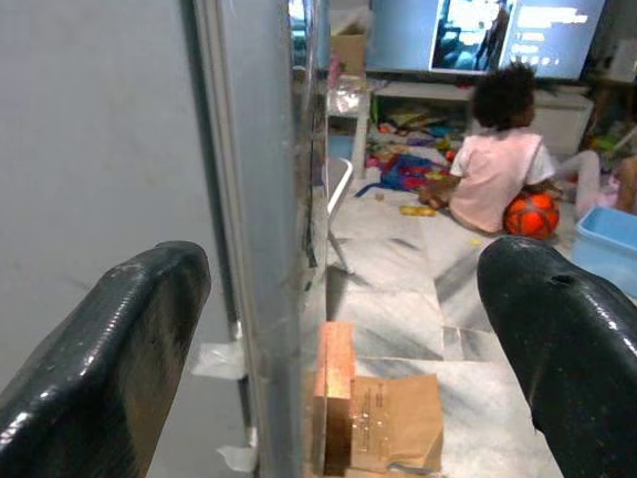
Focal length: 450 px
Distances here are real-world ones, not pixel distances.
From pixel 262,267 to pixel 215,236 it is 32 millimetres.
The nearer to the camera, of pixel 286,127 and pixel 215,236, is pixel 286,127.
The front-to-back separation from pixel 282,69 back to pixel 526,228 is 1432 millimetres.
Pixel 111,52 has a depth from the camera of 196 millimetres.
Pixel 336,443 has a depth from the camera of 933 millimetres.
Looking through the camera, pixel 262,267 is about 258 millimetres away.
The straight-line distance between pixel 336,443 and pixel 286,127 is 864 millimetres.
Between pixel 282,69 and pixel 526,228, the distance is 1627 millimetres.
